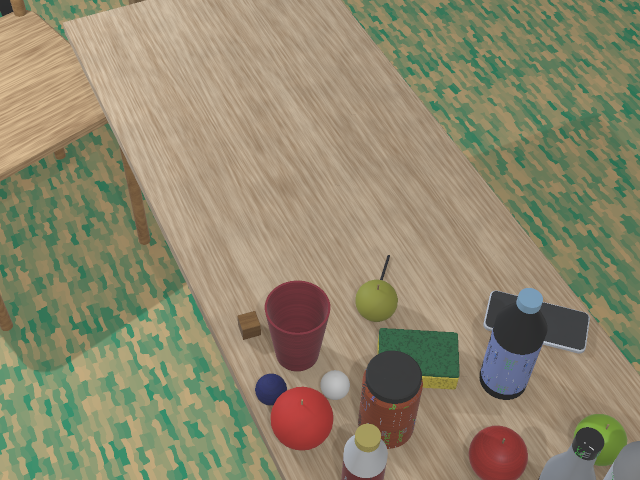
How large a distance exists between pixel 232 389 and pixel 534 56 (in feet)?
4.576

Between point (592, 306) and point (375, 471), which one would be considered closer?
point (375, 471)

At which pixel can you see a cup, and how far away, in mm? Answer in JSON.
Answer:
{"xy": [297, 316], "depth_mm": 1299}

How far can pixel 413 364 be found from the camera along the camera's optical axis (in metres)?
1.150

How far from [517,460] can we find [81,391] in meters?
1.151

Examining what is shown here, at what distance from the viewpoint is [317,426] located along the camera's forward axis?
1172 millimetres

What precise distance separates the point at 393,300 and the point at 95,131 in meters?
1.440

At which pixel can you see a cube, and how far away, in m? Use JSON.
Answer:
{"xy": [249, 325], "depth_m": 1.308}

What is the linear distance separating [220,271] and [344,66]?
1.669ft

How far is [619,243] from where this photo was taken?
230.6 centimetres

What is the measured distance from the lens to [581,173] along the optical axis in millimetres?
2453

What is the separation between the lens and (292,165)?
1540 mm

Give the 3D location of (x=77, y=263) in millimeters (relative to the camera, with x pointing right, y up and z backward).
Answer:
(-581, -56, -2232)

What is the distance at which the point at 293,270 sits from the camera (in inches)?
55.27

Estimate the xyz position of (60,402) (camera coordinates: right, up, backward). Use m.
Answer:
(-0.556, -0.348, -1.997)

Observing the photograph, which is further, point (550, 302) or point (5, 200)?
point (5, 200)

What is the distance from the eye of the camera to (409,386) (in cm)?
113.0

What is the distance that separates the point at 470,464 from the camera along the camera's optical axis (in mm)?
1189
